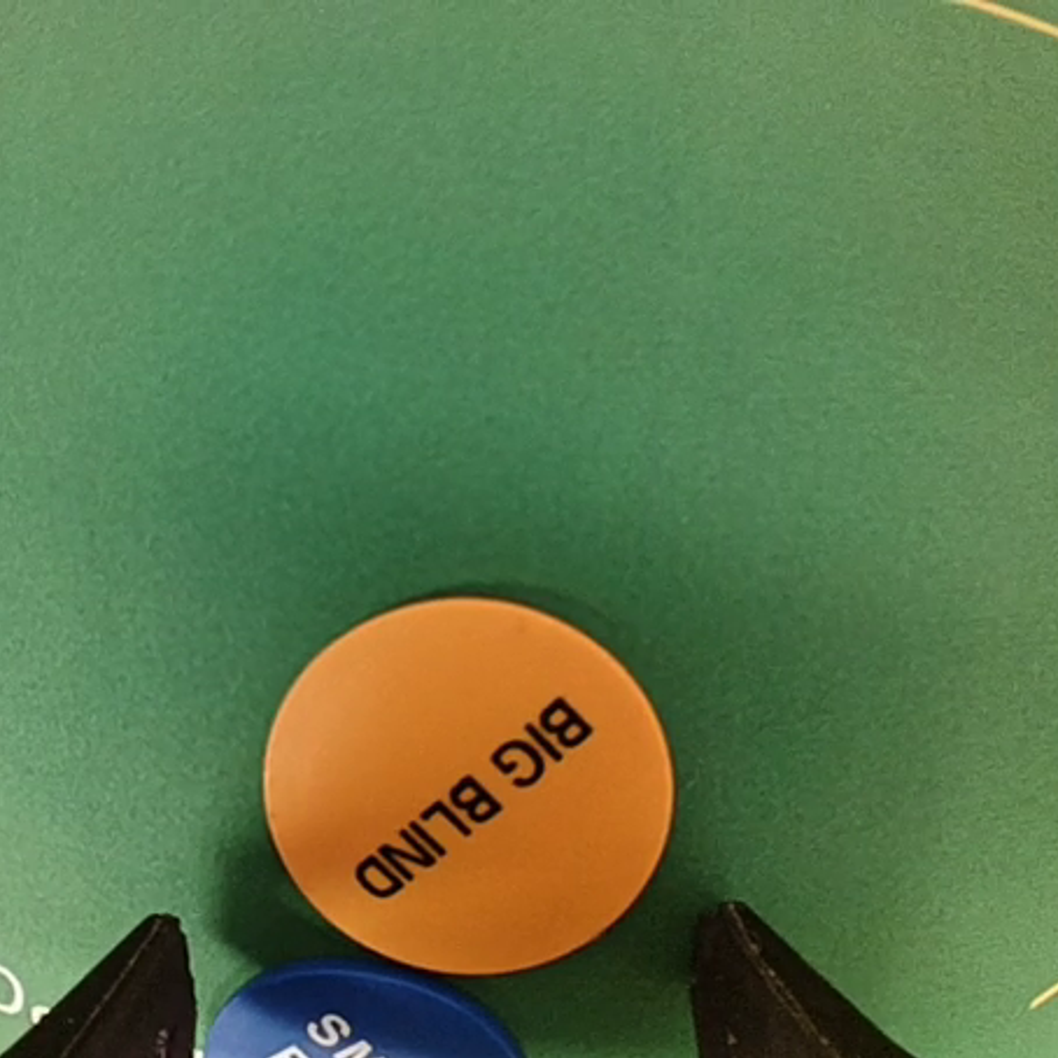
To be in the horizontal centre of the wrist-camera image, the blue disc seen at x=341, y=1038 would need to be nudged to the right.
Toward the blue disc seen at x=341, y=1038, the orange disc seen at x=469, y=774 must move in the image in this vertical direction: down.
